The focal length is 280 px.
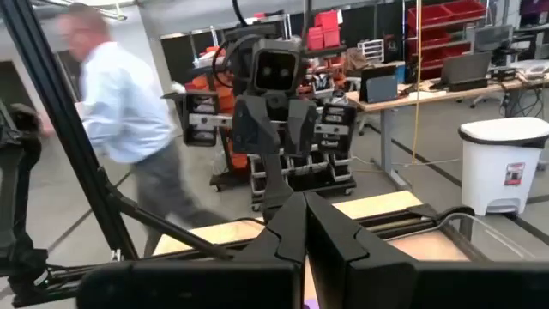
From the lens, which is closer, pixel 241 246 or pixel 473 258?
pixel 473 258

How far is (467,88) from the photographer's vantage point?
2120 millimetres

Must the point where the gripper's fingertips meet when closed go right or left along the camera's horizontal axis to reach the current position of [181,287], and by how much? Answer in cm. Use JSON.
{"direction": "left", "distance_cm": 2.2}

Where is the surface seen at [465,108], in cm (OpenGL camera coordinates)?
(284.7, 72.3, -411.6)

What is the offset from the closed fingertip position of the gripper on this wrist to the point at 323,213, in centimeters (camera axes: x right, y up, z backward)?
(0.4, 0.1, 2.6)

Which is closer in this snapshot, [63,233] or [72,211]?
[63,233]

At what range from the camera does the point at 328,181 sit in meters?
2.491

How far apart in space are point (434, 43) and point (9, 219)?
5.596 meters

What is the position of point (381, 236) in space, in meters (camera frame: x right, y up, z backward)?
(0.250, -0.189, -0.652)

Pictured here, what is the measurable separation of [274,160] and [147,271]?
59.6 cm

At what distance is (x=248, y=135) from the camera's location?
0.900ft

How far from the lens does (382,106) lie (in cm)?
211.7

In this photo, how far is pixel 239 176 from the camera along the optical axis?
292.9 centimetres

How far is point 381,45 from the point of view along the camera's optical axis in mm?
4831

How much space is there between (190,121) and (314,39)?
2028 mm

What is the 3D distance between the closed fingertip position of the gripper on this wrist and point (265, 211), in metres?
0.526

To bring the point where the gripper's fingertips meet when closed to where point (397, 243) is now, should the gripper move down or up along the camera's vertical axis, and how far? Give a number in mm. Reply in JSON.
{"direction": "down", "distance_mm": 182}

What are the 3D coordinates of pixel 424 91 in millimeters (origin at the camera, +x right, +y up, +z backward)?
(1215, 535, -2251)

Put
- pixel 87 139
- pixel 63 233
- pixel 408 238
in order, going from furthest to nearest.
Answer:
pixel 63 233 > pixel 408 238 > pixel 87 139

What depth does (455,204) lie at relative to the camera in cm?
210.6

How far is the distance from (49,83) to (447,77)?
8.547 ft

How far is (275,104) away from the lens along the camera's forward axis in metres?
0.297

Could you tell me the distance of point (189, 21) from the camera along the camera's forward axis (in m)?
4.666

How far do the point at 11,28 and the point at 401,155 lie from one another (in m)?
3.171

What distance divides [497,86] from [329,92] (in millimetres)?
1275

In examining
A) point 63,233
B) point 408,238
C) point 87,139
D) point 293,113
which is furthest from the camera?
point 63,233

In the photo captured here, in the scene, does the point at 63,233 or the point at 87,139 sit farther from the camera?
the point at 63,233
